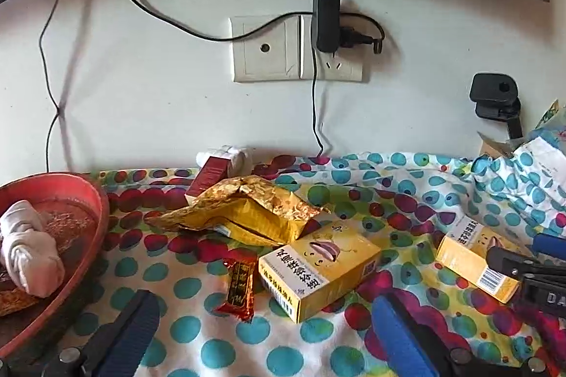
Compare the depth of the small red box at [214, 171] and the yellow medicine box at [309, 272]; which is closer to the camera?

The yellow medicine box is in front.

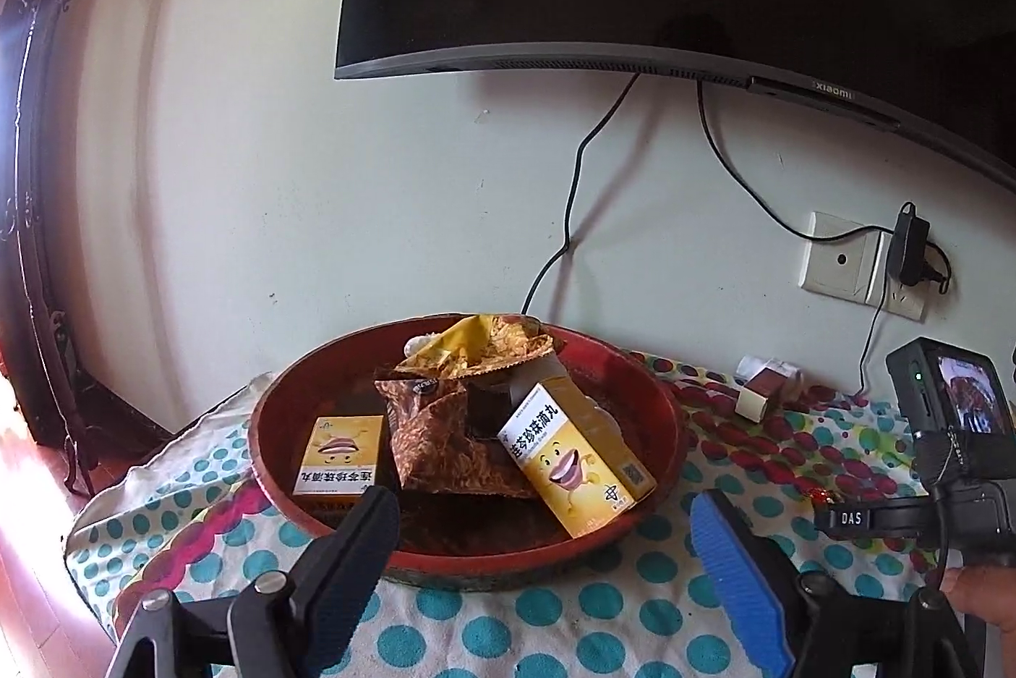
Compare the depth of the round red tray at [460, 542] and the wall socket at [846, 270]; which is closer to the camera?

The round red tray is in front.

